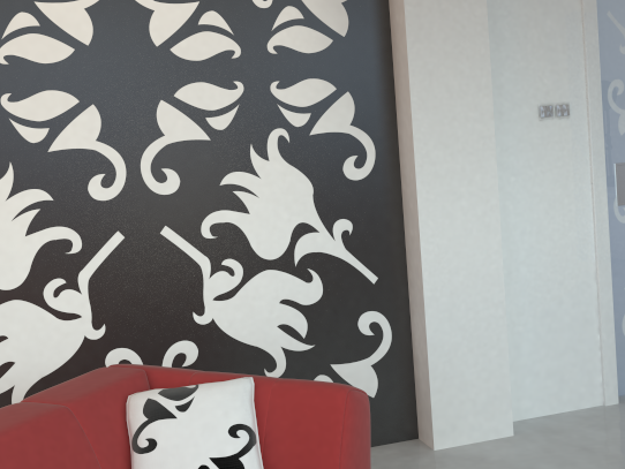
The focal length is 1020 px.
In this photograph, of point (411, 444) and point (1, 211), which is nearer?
point (1, 211)

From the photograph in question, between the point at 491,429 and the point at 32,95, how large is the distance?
2500 millimetres

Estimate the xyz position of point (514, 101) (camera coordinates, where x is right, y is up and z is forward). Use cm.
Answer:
(97, 64, 484)

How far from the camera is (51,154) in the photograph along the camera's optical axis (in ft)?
14.2

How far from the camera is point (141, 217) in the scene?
14.6 ft

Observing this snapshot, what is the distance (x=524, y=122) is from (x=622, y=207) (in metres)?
0.75

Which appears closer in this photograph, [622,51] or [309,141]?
[309,141]

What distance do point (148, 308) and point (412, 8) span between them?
5.70 ft

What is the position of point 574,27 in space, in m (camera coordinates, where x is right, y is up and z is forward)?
(1.29, 1.02, 4.89)

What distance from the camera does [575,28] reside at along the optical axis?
4892mm

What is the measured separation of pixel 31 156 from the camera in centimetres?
432

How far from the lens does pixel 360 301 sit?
15.5ft

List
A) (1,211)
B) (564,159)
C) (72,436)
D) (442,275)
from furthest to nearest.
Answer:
(564,159)
(442,275)
(1,211)
(72,436)

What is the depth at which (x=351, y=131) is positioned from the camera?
4.65 metres

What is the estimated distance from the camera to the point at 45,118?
14.2 ft

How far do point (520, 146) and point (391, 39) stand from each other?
83 centimetres

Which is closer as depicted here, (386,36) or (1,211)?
(1,211)

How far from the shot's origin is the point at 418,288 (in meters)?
4.66

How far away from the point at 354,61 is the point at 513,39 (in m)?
0.81

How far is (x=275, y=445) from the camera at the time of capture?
327 centimetres

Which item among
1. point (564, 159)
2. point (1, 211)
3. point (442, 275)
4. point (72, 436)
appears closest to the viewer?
point (72, 436)

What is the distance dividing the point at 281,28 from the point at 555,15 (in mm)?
1364

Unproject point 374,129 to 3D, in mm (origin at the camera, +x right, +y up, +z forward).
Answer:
(283, 482, 4678)
